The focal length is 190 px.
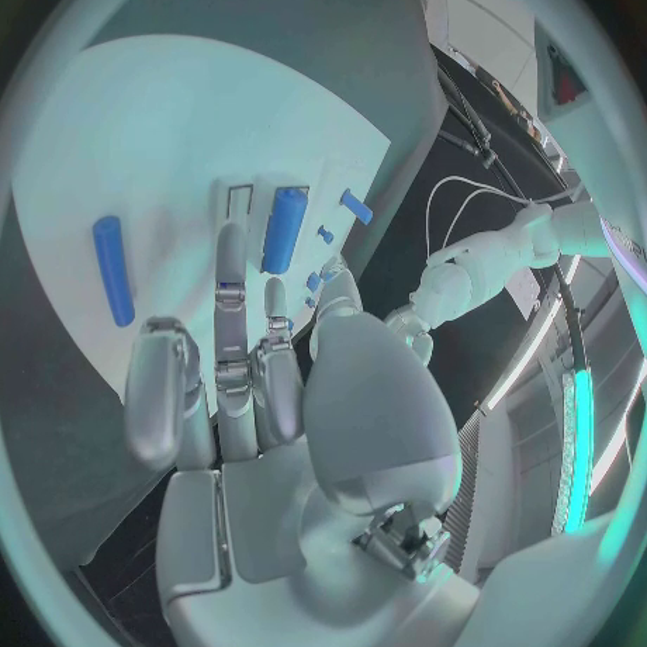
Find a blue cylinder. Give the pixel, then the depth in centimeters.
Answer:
[282,229], 13.5 centimeters

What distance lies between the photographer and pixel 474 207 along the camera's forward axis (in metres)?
0.50

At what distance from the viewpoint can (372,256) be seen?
763mm

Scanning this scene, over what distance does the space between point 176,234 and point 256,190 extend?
56 millimetres

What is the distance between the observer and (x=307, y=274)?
0.30m

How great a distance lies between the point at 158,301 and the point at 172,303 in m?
0.01

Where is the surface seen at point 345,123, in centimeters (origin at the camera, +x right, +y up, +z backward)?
(2.2, 15.6, -14.5)

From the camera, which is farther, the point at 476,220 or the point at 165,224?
the point at 476,220

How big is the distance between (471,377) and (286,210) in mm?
1203

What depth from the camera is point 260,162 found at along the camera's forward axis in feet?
0.36

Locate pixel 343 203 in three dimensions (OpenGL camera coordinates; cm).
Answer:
(2.6, 12.3, -22.4)

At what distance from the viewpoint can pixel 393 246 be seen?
697 mm

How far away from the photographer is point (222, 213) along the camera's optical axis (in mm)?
104

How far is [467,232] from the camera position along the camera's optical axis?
1.788 feet

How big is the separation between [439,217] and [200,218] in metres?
0.74

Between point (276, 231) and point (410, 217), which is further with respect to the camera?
point (410, 217)

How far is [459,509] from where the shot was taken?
0.99 m

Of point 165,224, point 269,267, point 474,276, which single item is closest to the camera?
point 165,224
